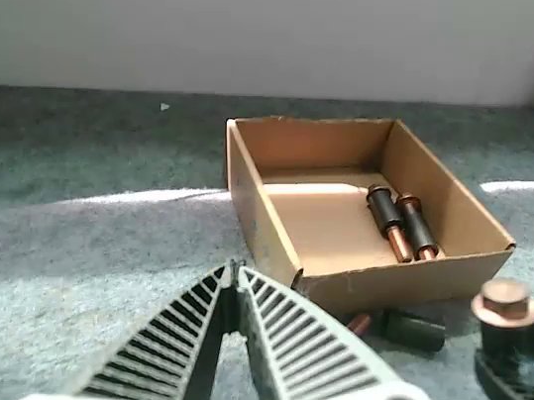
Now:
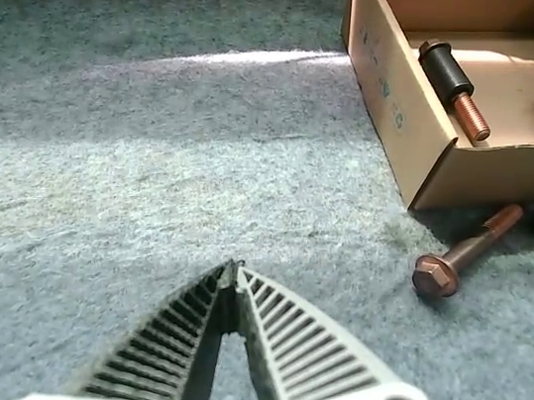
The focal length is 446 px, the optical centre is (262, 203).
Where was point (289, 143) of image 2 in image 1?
[178, 271]
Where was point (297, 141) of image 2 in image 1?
[185, 269]
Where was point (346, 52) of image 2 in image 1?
[227, 189]
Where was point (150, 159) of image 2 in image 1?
[47, 296]
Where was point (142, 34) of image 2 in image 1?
[44, 179]
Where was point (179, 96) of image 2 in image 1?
[78, 235]
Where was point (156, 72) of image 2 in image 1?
[56, 214]
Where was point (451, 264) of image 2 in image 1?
hidden
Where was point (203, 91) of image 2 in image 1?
[100, 229]
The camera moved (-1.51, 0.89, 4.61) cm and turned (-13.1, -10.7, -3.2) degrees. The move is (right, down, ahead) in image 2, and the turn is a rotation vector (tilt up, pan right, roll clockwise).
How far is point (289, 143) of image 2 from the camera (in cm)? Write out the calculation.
In image 1: (178, 271)
Lens distortion: small
Corrected for the turn = (178, 271) rotated by (13.1, 10.7, 3.2) degrees = (262, 166)
Shift in x = 262 - 289 = -27 px
Pixels from centre = 262 - 262 = 0 px
Depth = (focal length * move right - pixels from centre * move ahead) / shift = (446 * (-1.51) - 0 * 4.61) / (-27) = (-673.46 - 0) / (-27) = -673.46 / (-27) = 24.9 cm
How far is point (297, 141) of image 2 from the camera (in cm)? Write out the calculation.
In image 1: (185, 269)
Lens distortion: small
Corrected for the turn = (185, 269) rotated by (13.1, 10.7, 3.2) degrees = (269, 164)
Shift in x = 269 - 297 = -28 px
Pixels from centre = 269 - 262 = 7 px
Depth = (focal length * move right - pixels from centre * move ahead) / shift = (446 * (-1.51) - 7 * 4.61) / (-28) = (-673.46 - 32.27) / (-28) = -705.73 / (-28) = 25.2 cm
